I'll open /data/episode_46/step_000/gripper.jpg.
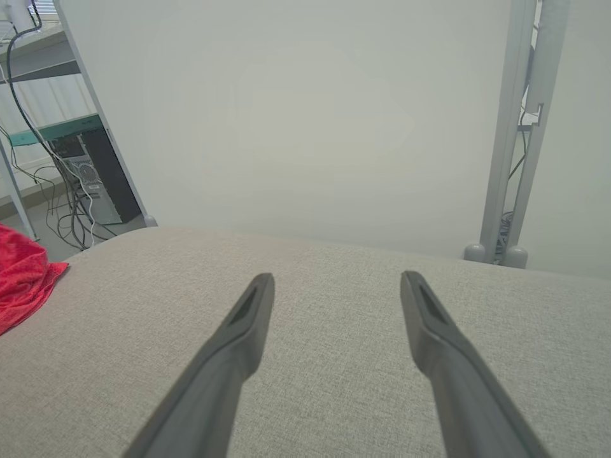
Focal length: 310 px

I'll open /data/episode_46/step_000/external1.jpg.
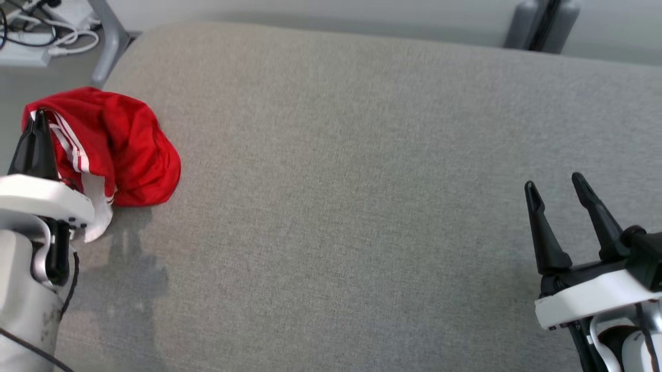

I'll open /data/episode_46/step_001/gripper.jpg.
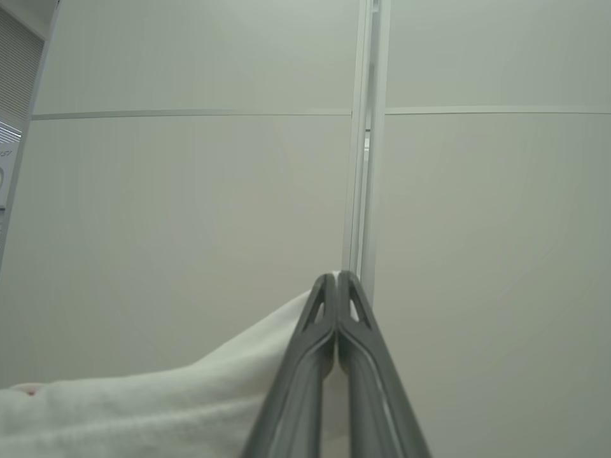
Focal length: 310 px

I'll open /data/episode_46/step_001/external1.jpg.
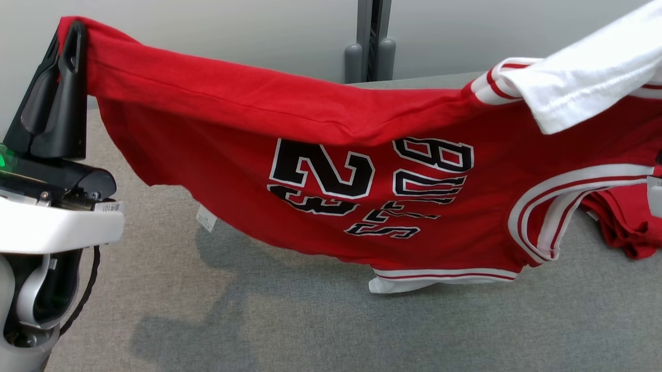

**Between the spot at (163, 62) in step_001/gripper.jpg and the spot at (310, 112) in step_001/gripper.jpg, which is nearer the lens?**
Should be the spot at (310, 112) in step_001/gripper.jpg.

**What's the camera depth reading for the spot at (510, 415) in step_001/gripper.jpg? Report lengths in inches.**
It's about 22.4 inches away.

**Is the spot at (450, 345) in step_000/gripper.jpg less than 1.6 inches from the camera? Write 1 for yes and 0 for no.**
0

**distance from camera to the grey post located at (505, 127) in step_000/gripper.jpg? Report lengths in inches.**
The grey post located at (505, 127) in step_000/gripper.jpg sits about 20.1 inches away.

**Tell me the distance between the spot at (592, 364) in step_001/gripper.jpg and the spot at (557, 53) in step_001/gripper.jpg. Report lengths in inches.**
My estimate is 28.0 inches.

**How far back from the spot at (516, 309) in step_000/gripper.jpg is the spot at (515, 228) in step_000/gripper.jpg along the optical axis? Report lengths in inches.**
The gap is 11.9 inches.

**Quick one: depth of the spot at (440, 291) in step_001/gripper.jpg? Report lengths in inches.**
Depth: 25.9 inches.

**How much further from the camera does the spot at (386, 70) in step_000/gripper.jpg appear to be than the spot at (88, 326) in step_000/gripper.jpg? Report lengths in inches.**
Depth difference is 8.2 inches.

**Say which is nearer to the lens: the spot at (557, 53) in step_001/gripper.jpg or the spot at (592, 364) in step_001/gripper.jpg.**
The spot at (592, 364) in step_001/gripper.jpg is closest.

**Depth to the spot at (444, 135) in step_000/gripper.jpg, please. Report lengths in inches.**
21.9 inches or so.

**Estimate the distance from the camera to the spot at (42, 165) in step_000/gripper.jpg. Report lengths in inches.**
It's about 93.3 inches away.

